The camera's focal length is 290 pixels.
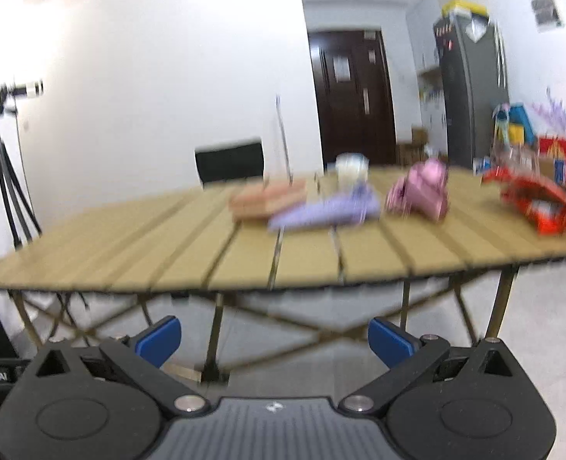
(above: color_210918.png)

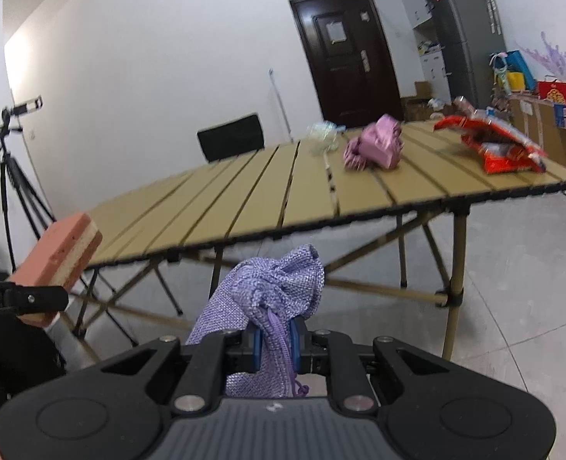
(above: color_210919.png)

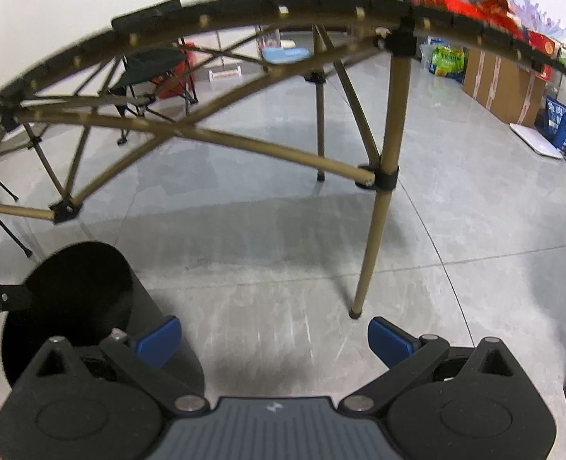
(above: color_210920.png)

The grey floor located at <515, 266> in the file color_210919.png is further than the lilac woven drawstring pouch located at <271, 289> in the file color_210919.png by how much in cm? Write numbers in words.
Sixty-two centimetres
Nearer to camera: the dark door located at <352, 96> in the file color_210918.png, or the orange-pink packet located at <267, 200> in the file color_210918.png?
The orange-pink packet
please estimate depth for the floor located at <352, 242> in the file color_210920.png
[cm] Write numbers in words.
Sixty-four centimetres
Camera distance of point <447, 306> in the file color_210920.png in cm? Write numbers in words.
Fifty-one centimetres
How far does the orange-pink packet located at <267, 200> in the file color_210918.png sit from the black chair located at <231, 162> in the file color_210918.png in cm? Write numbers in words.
One hundred fourteen centimetres
